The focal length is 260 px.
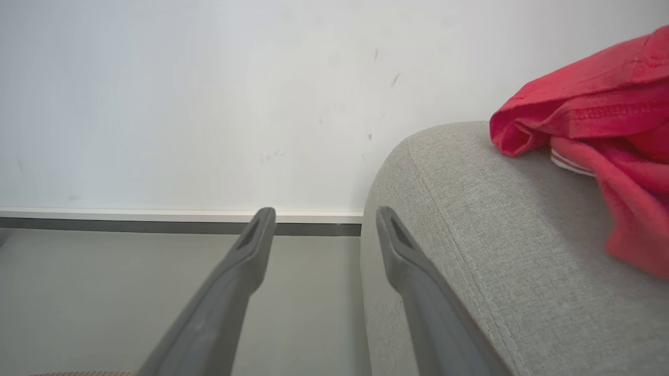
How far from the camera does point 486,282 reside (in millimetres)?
141

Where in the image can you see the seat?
[497,235]

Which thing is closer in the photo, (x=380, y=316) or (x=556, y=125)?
(x=556, y=125)

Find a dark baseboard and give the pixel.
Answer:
(157, 225)

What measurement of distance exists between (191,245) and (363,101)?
49.8 cm

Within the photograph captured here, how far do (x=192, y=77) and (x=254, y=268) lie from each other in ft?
1.467

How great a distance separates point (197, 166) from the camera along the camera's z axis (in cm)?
50.9

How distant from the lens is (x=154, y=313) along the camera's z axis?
0.469 m

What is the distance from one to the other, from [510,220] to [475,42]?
0.338 meters

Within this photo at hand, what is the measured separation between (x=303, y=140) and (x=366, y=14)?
214mm

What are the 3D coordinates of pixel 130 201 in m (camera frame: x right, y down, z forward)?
(-0.461, -0.015, 0.570)

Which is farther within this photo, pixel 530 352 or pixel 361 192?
pixel 361 192

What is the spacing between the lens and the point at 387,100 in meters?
0.420

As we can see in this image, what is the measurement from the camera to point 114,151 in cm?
49.7

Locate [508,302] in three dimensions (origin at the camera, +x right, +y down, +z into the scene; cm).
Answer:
(9.0, 4.9, 12.8)

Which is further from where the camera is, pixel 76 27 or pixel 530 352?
pixel 76 27

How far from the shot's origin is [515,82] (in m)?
0.394

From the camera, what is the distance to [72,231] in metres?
0.619

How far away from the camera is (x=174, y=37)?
1.240 feet
